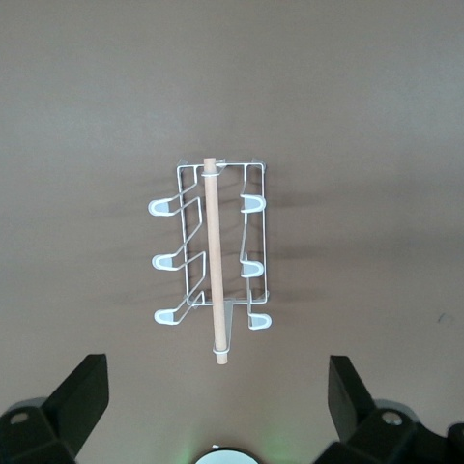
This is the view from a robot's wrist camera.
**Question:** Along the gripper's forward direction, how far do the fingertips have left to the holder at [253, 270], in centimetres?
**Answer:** About 29 centimetres.

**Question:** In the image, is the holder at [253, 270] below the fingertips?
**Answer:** No.

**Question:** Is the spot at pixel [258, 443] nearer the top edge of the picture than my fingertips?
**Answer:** No.

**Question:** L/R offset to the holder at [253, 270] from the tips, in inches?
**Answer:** Roughly 1 inch to the right.

